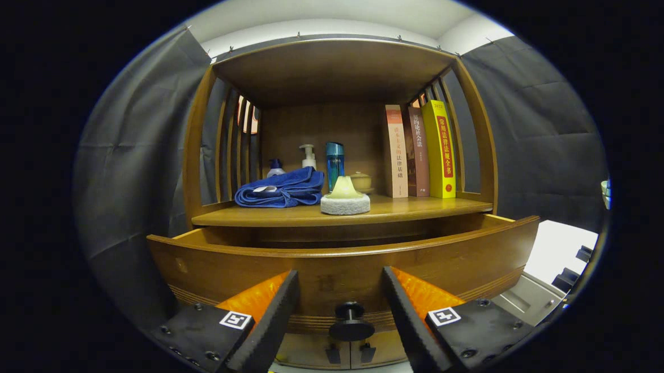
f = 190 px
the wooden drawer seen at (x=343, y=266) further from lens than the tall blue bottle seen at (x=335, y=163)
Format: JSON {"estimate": false}
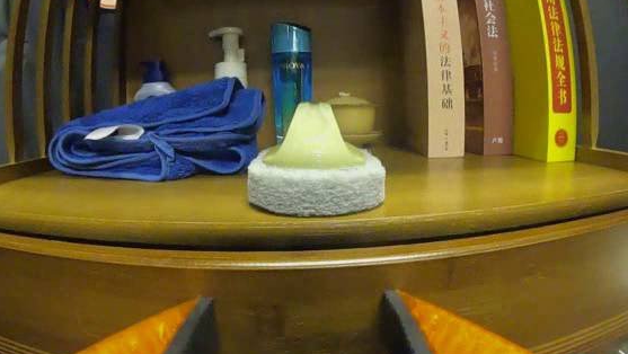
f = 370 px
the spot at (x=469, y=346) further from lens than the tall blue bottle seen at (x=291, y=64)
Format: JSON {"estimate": false}
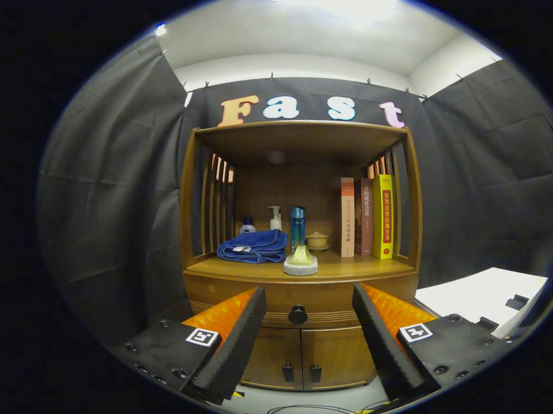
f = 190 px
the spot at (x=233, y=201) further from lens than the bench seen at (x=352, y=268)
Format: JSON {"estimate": true}
